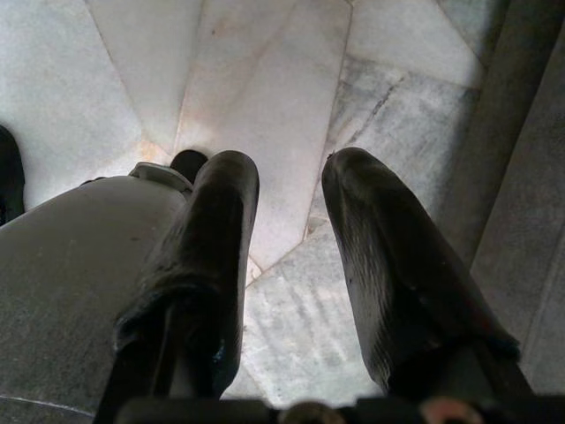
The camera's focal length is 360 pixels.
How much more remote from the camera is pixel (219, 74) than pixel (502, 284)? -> 0.129 metres.
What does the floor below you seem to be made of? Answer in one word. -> Marble
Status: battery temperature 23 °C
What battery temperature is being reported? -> 23 °C
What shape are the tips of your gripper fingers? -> The tips are rounded.
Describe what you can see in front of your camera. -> Two dark gripper fingers reach into view from the bottom, with an open gap between them. Below them is a pale, veined floor with visible joints, with a large light grey surface at the left and a darker grey area along the right. A small part of something black shows at the left edge.
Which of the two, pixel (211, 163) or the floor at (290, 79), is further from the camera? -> The floor at (290, 79).
